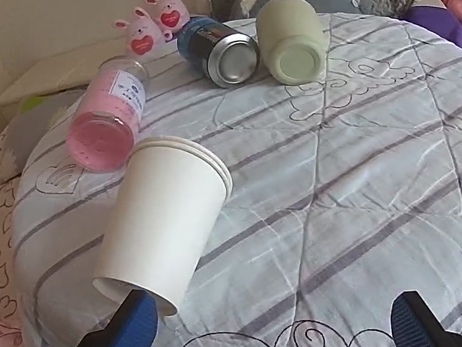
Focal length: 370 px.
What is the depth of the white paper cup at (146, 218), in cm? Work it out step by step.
Actual size ~ 6.0 cm
Opposite edges: (113, 207), (207, 240)
Size in the image = sqrt((207 - 113)**2 + (240 - 207)**2) = 100 px
Distance from the camera = focal length * actual size / size in the image = 370 * 6.0 / 100 = 22.2 cm
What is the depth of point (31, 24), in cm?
144.9
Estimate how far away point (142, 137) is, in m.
0.356
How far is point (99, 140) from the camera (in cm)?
30.6
